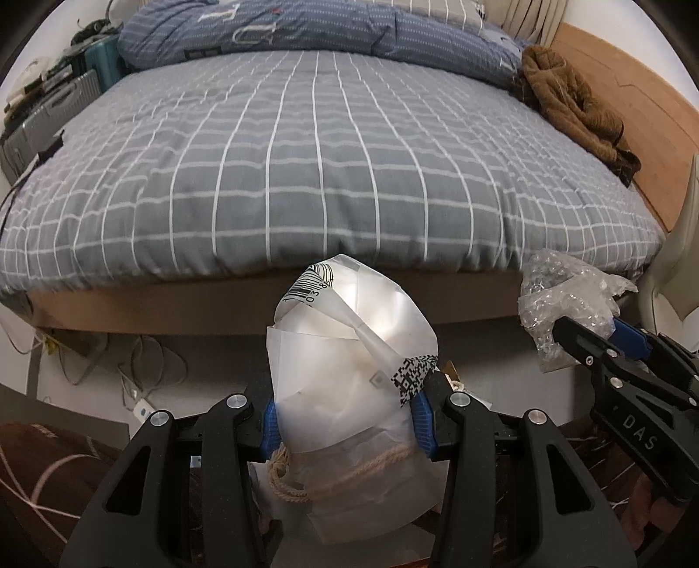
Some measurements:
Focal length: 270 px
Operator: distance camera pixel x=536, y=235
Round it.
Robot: ~27 centimeters.
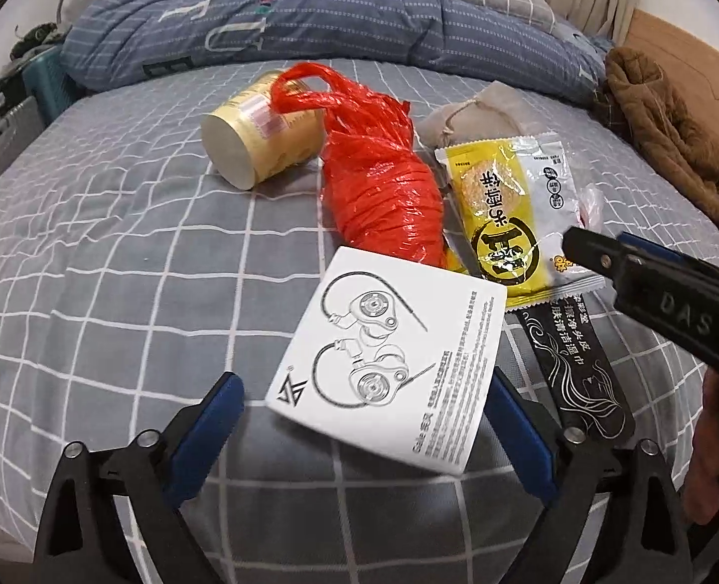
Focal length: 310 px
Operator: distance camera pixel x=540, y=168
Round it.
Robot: ~16 centimeters.
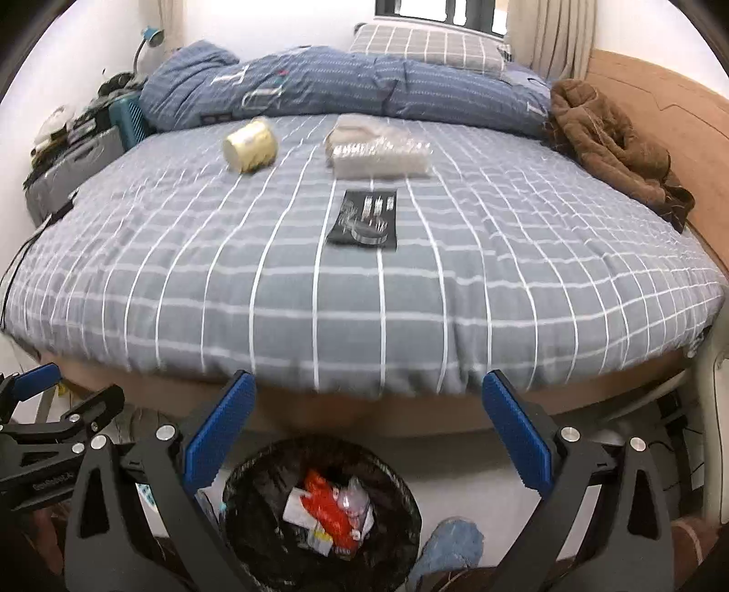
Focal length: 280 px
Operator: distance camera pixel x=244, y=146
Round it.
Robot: ~34 centimeters.
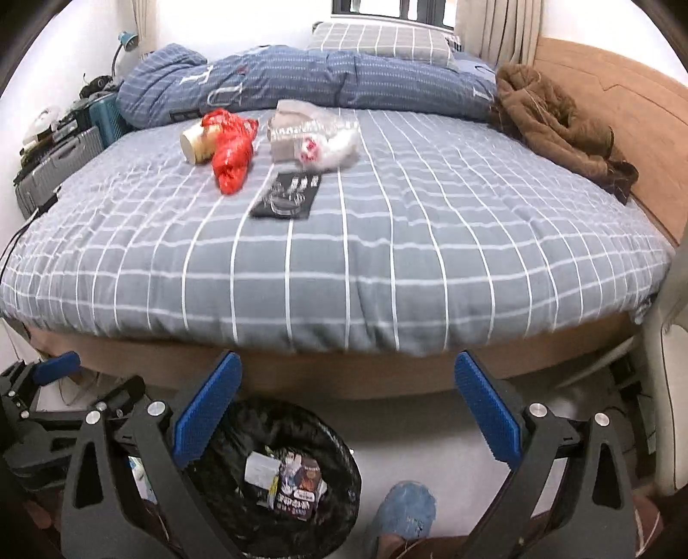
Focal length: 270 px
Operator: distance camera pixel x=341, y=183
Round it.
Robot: ~31 centimeters.
